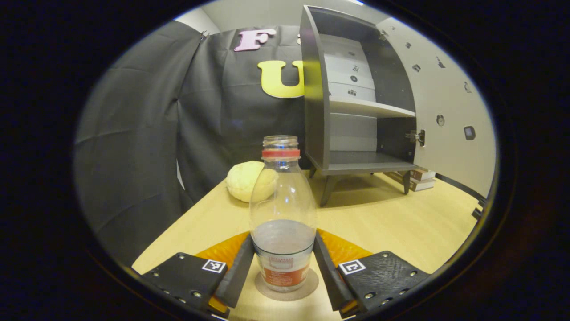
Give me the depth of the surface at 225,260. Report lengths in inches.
2.9 inches
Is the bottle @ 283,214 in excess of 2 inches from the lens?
yes
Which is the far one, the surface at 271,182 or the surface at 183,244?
the surface at 183,244
